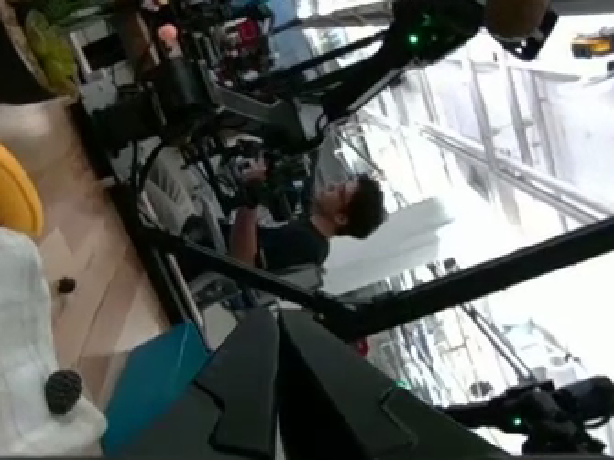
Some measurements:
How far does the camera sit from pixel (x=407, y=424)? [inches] It's about 2.6 inches away.
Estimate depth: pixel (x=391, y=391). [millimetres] That's 75 millimetres.
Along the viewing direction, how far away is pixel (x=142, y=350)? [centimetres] The camera is 58.9 centimetres from pixel (x=142, y=350).
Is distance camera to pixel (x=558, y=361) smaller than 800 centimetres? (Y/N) Y
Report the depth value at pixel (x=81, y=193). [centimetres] Around 64.4 centimetres.
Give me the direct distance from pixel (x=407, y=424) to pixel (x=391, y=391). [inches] About 0.3 inches apart.
